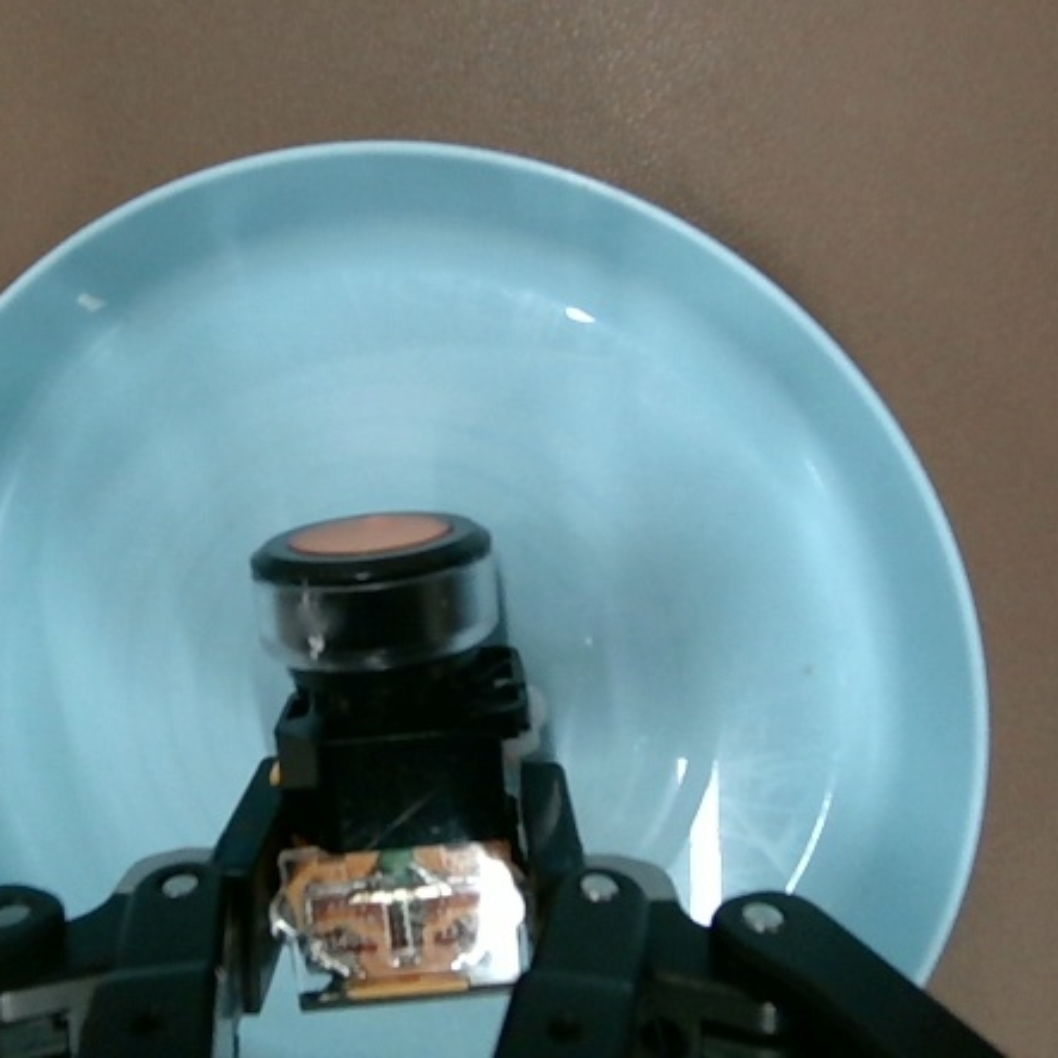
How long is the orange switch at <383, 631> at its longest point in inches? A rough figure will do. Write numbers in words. three inches
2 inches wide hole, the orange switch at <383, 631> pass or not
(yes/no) yes
